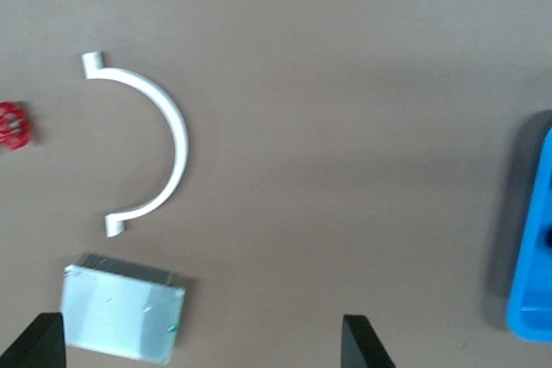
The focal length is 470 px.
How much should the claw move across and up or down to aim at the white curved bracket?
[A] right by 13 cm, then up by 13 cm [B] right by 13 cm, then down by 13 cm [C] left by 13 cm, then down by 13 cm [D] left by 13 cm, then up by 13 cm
[D]
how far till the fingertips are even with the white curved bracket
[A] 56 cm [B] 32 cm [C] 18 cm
[B]
